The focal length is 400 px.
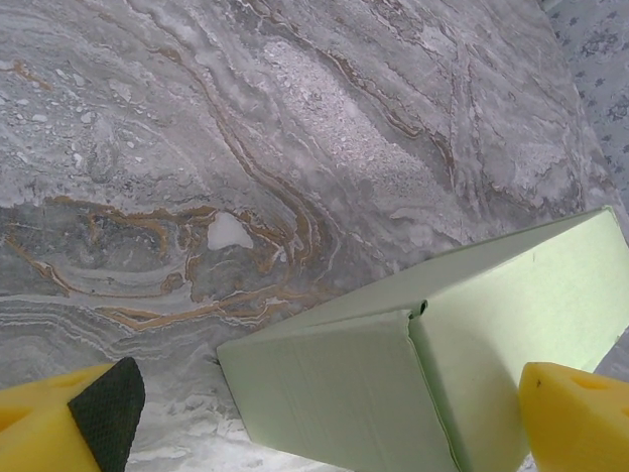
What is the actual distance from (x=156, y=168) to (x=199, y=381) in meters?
0.089

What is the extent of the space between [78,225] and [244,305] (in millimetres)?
71

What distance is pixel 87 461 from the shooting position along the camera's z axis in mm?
76

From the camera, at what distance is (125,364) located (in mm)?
89

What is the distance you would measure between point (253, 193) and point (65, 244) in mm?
82

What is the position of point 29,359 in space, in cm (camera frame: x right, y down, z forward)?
(-9.0, 3.9, 12.4)

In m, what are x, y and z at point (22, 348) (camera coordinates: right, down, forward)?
(-0.092, 0.035, 0.124)

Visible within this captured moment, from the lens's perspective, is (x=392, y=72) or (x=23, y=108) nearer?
(x=23, y=108)

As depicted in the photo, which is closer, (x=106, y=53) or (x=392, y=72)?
(x=106, y=53)

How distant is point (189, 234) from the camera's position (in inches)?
6.58

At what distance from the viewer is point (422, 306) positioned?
8.6 centimetres

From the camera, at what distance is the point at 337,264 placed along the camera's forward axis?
0.684 ft

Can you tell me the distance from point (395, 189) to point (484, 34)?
0.946 ft

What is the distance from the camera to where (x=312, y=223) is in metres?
0.208

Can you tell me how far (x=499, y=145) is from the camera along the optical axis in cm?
36.5

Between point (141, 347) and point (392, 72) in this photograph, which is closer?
point (141, 347)

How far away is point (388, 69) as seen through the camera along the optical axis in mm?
295
